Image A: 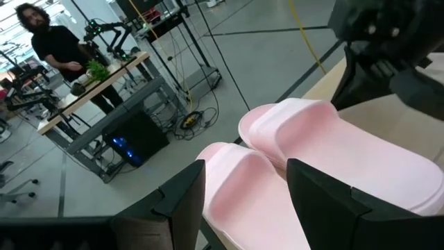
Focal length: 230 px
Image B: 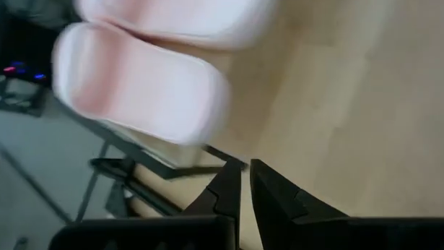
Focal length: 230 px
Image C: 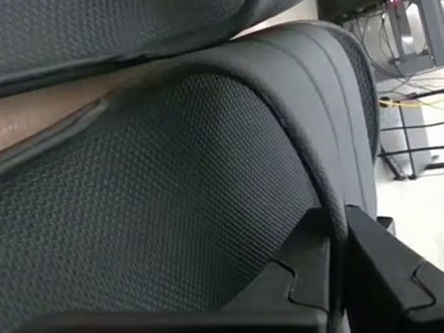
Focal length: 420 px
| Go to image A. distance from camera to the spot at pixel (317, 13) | 3.08 meters |
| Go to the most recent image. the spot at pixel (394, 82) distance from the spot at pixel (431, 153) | 0.60 meters |
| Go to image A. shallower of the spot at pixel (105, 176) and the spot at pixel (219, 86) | The spot at pixel (105, 176) |
